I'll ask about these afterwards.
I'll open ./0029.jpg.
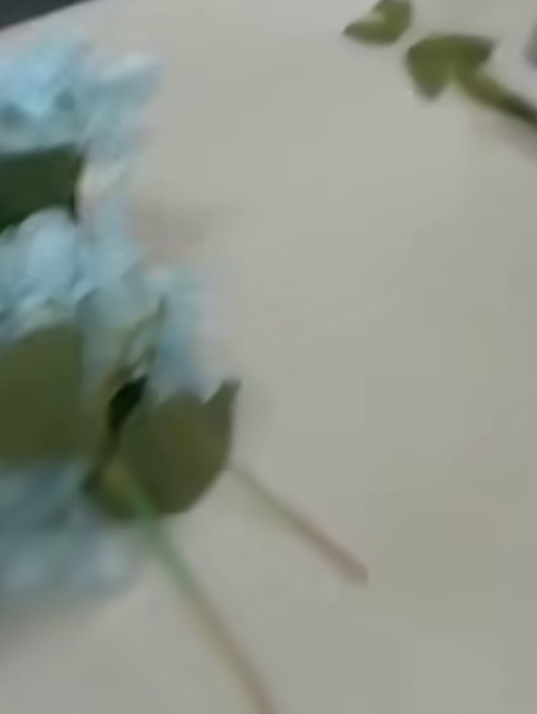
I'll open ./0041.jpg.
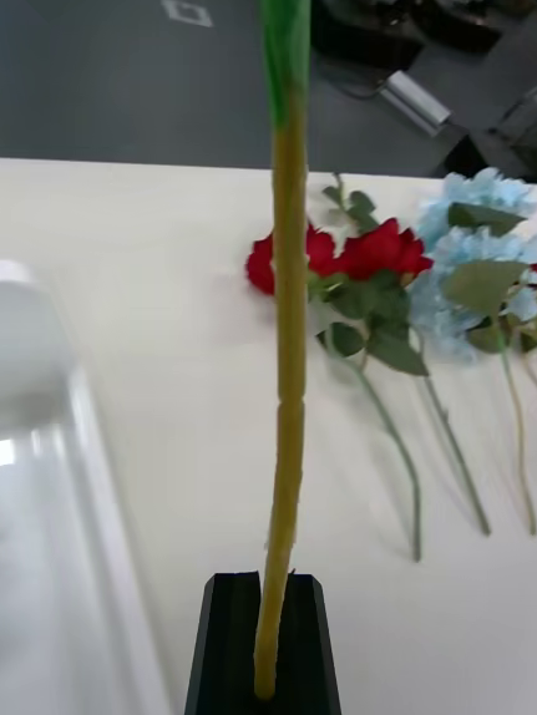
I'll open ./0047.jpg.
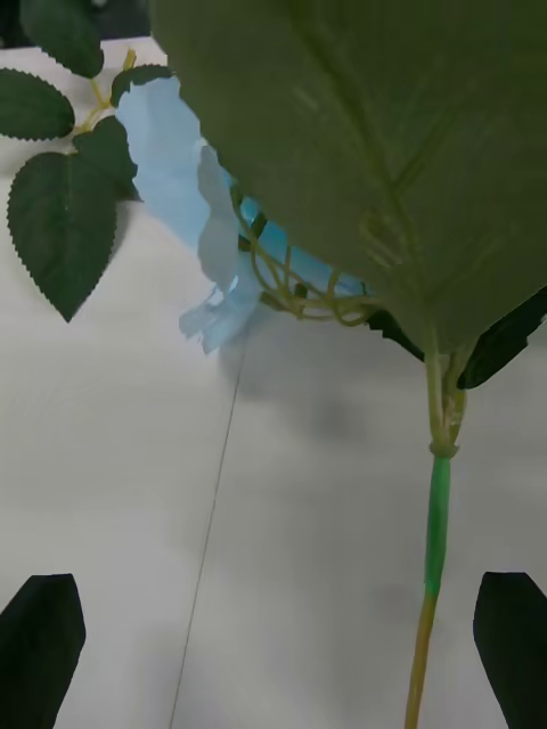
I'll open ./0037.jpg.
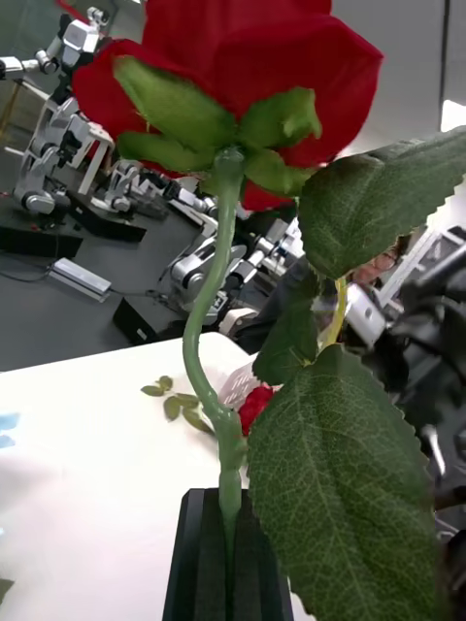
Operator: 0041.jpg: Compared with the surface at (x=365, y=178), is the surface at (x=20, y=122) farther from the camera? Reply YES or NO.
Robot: YES
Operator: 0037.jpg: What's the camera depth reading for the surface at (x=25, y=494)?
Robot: 16.6 in
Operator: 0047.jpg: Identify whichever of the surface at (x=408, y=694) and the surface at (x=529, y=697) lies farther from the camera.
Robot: the surface at (x=408, y=694)
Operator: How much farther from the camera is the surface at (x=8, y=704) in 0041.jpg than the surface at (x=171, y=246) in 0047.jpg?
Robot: 2.8 in
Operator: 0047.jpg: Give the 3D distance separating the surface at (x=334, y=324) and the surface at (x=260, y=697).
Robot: 4.4 in
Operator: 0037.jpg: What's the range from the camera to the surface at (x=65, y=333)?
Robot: 80.7 in
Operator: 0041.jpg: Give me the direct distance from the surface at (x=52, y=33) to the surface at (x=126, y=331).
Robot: 76.9 in
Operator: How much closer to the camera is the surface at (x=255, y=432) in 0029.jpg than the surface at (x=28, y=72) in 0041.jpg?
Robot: 43.9 in
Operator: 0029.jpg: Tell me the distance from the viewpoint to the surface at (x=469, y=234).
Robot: 25.9 in
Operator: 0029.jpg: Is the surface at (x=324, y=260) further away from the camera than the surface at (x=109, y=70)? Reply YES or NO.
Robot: YES
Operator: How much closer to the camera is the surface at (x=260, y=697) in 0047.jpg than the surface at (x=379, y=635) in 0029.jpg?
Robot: 12.5 in
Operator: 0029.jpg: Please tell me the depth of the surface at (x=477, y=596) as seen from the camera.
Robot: 18.5 in
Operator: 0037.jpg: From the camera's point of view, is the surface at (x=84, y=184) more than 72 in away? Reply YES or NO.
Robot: YES
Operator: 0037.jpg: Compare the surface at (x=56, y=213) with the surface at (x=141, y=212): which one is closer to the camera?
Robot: the surface at (x=56, y=213)
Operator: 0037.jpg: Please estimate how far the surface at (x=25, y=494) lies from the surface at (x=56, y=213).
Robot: 109.1 in
